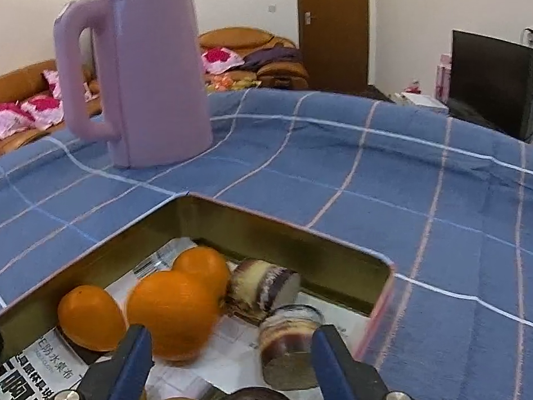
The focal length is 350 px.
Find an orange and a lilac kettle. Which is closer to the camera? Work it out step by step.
Orange: pixel (168, 302), depth ≈ 16.4 cm
Lilac kettle: pixel (155, 119), depth ≈ 36.8 cm
Depths: 16.4 < 36.8
Closer to the camera: orange
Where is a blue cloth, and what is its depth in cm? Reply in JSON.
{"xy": [524, 276], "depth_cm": 19.4}
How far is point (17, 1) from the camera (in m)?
2.294
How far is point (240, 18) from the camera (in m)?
3.506
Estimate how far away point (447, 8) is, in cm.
163.8
